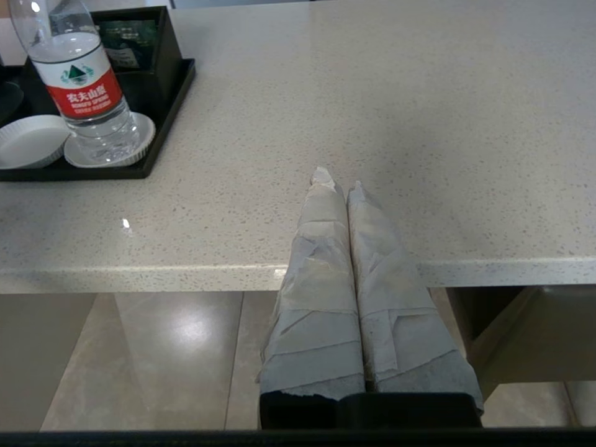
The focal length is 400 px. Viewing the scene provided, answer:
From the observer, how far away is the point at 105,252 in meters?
0.324

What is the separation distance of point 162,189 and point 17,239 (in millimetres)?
125

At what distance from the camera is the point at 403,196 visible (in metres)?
0.336

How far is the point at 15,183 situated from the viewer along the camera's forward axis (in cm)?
38.5

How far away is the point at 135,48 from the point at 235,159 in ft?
0.656

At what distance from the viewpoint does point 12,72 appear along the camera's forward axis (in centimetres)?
48.9

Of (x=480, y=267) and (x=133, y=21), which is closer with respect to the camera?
(x=480, y=267)

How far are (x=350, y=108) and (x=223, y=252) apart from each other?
0.695 feet

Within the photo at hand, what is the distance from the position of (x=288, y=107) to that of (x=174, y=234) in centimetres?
19.1

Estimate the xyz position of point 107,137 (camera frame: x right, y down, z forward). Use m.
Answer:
(-0.174, -0.079, 0.370)

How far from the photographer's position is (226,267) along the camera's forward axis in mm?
308

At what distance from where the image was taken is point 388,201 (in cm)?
33.3

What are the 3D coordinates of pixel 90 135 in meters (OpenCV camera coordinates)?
(-0.188, -0.080, 0.367)

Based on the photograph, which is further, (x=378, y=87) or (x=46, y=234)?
(x=378, y=87)

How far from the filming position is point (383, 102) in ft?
1.387

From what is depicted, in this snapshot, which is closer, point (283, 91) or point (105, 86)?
point (105, 86)

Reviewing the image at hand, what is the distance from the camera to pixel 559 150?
35.5cm

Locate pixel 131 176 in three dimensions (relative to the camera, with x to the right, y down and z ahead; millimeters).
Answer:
(-152, -43, 372)

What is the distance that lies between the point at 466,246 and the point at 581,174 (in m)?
0.136

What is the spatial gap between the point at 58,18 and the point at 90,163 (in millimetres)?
122

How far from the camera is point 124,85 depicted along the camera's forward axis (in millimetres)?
424
